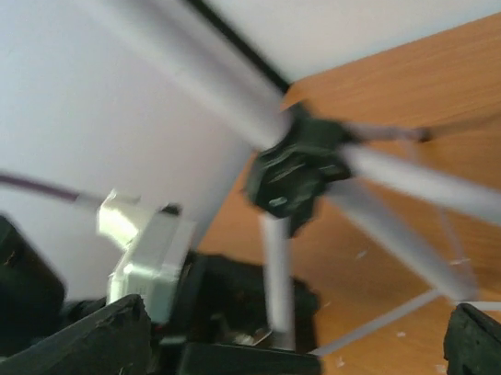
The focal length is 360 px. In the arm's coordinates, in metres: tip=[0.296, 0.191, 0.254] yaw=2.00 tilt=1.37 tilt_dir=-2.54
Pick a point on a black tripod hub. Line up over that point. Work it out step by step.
Black tripod hub: pixel (295, 169)
Spot straight below the gripper: below the image
Offset right in the image ~ -0.012 m
Offset up in the image ~ 0.078 m
Image right, in the arm's axes = (cos(yaw), sin(yaw)) = (cos(2.00), sin(2.00)) = (-0.416, 0.909)
Image up, in the arm's axes = (-sin(yaw), cos(yaw)) = (-0.909, -0.416)
Move = offset right * image right + offset up * image up = -0.012 * (-0.416, 0.909) + 0.078 * (-0.909, -0.416) = (-0.066, -0.043) m
Target = tip + move = (0.296, 0.191) + (-0.066, -0.043) = (0.230, 0.148) m
Length of the move = sqrt((-0.066)**2 + (-0.043)**2) = 0.079 m
Lined up before the move (within 0.02 m)? 0.079 >= 0.02, so no
